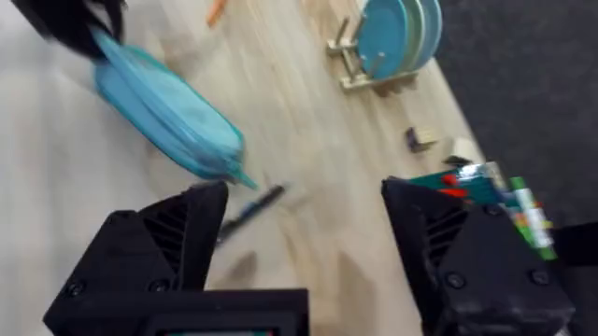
How far apart are the black pen at (250, 210) and the bag at (169, 107) in real space, point to point, in centimetres? Round it. Answer in JSON.
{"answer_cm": 15}
Which of the bag at (169, 107) or the black pen at (250, 210) is the shorter distance from the camera? Answer in JSON.
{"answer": "bag"}
How far is the point at (534, 99) from where the picture was taken, in centimetres? Round it. Answer in JSON.
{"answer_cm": 169}
Camera-to-point at (301, 57) range, in centimetres? Round it. Answer in JSON.
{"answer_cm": 52}
How far away does the point at (497, 159) sit from the point where this was shot, in centimetres? Round it. Answer in JSON.
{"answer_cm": 155}
Please identify which of the point at (254, 126) and the point at (220, 274) is nearest the camera. Answer in JSON.
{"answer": "point at (220, 274)"}
depth check: the point at (545, 201) beyond the point at (325, 265)? Answer in JSON.
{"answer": true}
Between the point at (545, 201) and the point at (220, 274), how far is it, in centimetres? Round it. Answer in JSON.
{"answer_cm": 162}
